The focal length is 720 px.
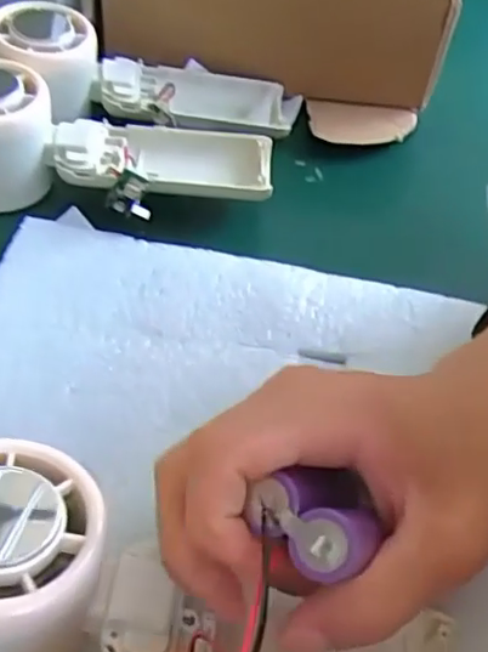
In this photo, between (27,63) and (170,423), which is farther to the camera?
(27,63)

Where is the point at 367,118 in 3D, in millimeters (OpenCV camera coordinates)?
(72, -122, 432)

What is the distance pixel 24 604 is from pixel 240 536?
0.183 feet

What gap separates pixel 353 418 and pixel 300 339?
120 mm

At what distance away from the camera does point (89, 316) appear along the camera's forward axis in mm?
309

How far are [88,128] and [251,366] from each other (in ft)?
0.52

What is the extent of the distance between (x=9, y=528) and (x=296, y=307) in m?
0.17

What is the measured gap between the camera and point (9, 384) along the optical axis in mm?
277

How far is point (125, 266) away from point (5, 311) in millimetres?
58

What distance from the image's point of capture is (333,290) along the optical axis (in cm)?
32.8

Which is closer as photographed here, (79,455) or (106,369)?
(79,455)

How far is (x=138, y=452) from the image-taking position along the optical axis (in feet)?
0.87

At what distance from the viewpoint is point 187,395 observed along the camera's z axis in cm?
28.5

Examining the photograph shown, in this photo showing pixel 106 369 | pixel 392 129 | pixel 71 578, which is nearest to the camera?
pixel 71 578

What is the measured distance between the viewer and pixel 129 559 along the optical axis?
211mm

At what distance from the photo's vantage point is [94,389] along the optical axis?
284mm

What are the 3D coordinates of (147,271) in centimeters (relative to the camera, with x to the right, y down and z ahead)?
(-4.4, -2.5, 32.8)

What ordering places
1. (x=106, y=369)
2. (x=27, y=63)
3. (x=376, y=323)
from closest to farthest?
(x=106, y=369) → (x=376, y=323) → (x=27, y=63)

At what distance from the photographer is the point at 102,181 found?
348 millimetres

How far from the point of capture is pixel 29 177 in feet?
1.14

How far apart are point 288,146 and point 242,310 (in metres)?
0.14

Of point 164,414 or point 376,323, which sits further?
point 376,323

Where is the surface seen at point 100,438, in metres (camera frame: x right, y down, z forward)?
(-0.054, 0.042, 0.268)
